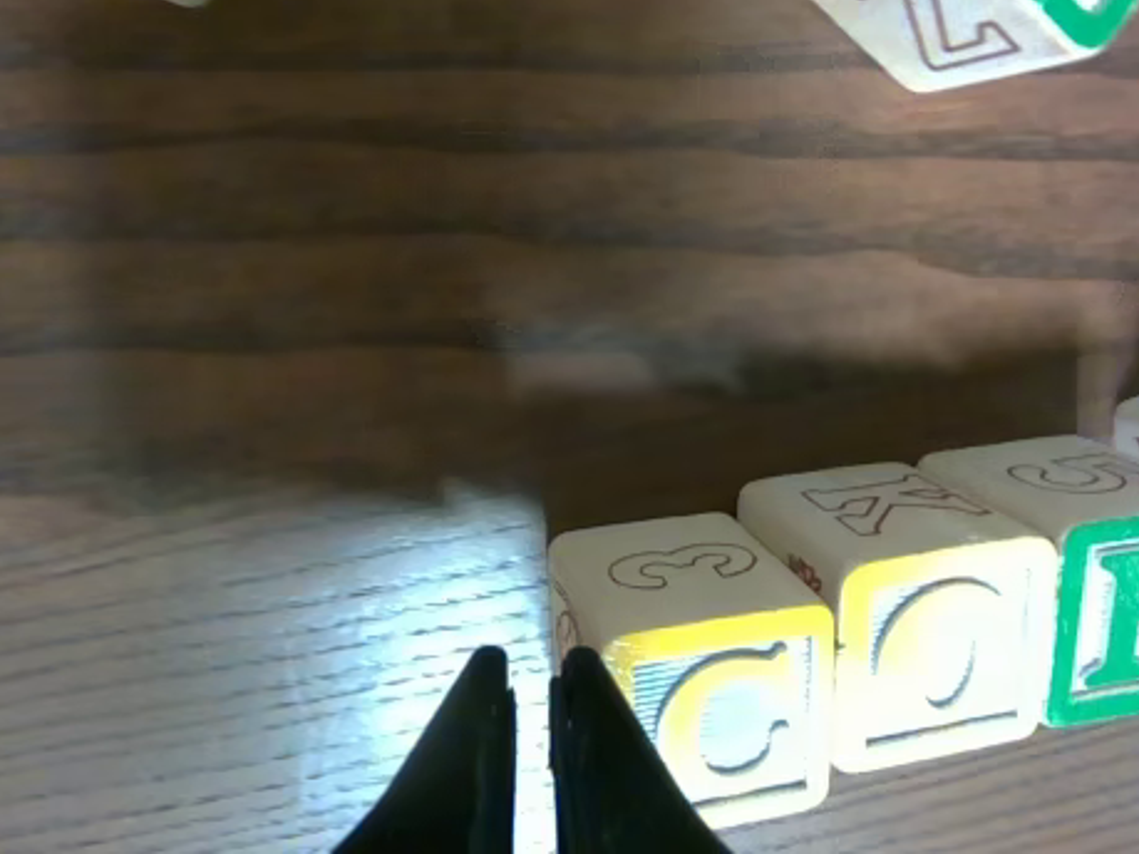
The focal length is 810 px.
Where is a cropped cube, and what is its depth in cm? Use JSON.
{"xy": [931, 569], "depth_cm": 9.7}
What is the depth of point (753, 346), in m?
0.119
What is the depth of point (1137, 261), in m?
0.127
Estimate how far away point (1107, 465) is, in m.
0.115
